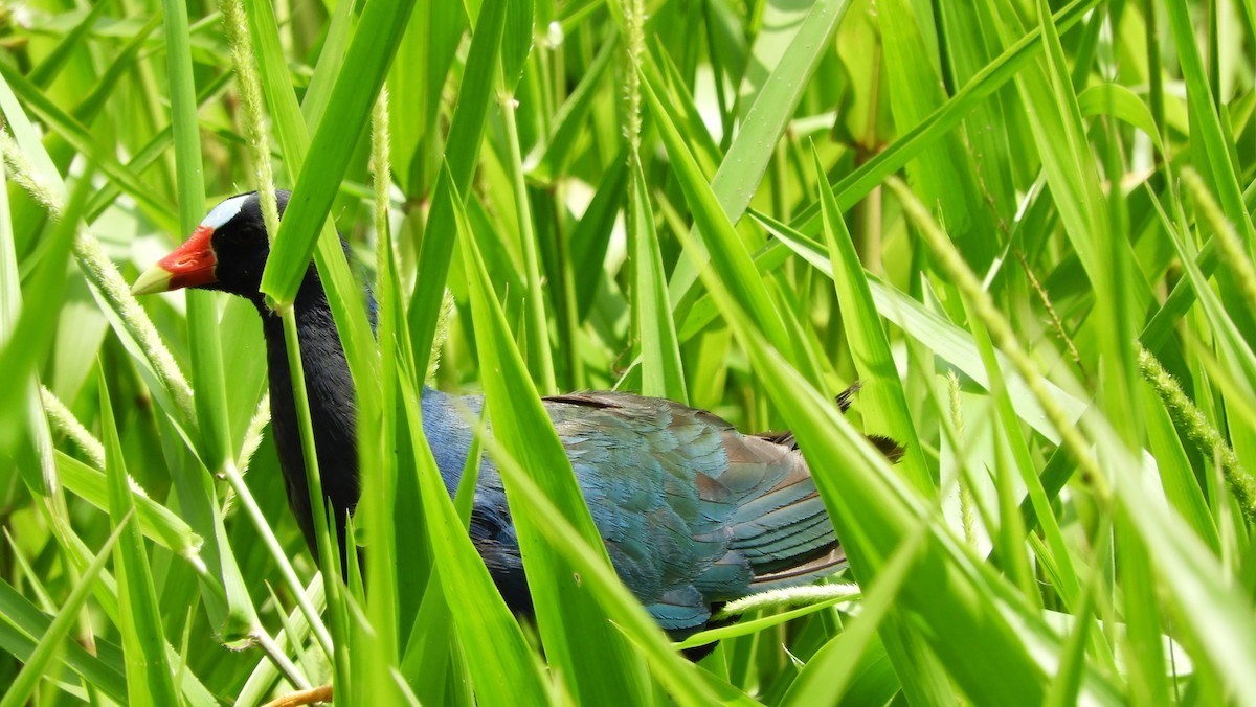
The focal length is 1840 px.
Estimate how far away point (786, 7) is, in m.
1.016
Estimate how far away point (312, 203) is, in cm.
63.5
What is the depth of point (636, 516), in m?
0.926
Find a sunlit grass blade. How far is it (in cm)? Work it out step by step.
Position in the image: (869, 342)
Edges: (811, 151), (922, 493)
Apparent span = sqrt((922 - 811)**2 + (493 - 151)**2) = 360 px
Real span ~ 13.5 cm
Depth = focal length * real span / apparent span = 1840 * 13.5 / 360 = 69.0 cm
